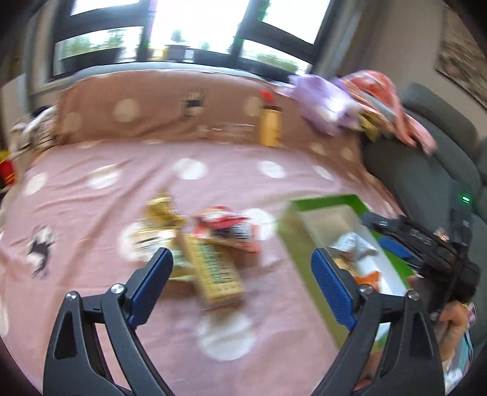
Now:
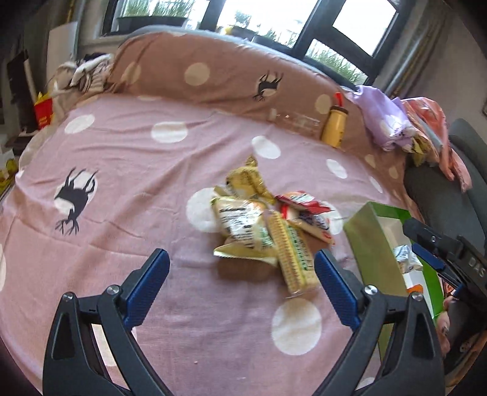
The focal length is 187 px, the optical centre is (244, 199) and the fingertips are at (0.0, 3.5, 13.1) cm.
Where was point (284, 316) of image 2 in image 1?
[210, 326]
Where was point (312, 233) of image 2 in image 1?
[229, 245]
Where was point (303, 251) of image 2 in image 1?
[221, 265]
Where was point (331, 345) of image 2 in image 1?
[267, 350]
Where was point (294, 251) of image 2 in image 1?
[207, 267]
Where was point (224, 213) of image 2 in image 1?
[141, 244]
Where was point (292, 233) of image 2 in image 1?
[207, 250]
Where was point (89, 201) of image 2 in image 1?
[52, 251]
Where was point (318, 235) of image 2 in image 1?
[235, 246]
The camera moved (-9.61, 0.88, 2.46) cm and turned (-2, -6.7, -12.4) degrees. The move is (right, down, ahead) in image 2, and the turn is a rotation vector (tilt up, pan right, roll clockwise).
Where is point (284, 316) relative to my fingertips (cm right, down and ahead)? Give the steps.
Same point in image 1: (210, 326)
Lens distortion: too large to triangulate
Estimated depth ~ 17.6 cm
Right of the camera ~ 4.5 cm
Down from the camera ~ 13.1 cm
From the fingertips = (right, down, depth) - fingertips = (4.5, 13.1, 17.6) - (0.0, 3.5, 13.1) = (4.5, 9.6, 4.5) cm
Between the fingers? no
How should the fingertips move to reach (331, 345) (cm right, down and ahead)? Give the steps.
Same point in image 1: (267, 350)
Lens distortion: too large to triangulate
Estimated depth ~ 15.6 cm
Right of the camera ~ 10.7 cm
Down from the camera ~ 17.8 cm
From the fingertips = (right, down, depth) - fingertips = (10.7, 17.8, 15.6) - (0.0, 3.5, 13.1) = (10.7, 14.3, 2.5) cm
Between the fingers? no
